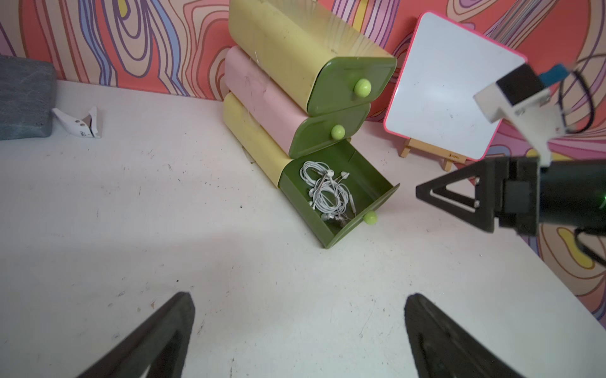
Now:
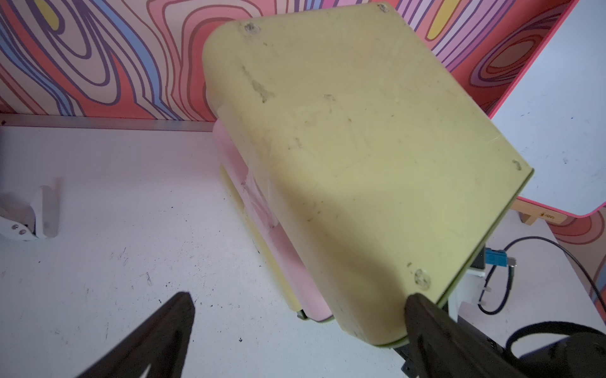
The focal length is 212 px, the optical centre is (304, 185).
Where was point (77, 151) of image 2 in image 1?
[114, 98]
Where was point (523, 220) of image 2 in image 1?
[443, 168]
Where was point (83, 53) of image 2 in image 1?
[134, 34]
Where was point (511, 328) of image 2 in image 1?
[444, 223]
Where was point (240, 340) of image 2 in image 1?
[241, 207]
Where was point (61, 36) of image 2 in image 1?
[124, 21]
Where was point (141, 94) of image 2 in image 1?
[164, 70]
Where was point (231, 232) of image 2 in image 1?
[229, 151]
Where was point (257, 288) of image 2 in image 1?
[251, 181]
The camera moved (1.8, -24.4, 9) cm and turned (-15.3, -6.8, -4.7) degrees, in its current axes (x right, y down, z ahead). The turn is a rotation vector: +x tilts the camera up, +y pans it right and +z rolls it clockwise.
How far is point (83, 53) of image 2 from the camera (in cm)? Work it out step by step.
In image 1: (134, 34)
Lens distortion: small, but non-square pixels can throw off triangulation
Estimated depth ~ 26.0 cm
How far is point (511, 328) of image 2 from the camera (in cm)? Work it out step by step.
In image 1: (444, 223)
Lens distortion: small, but non-square pixels can throw off triangulation
Estimated depth ~ 36.1 cm
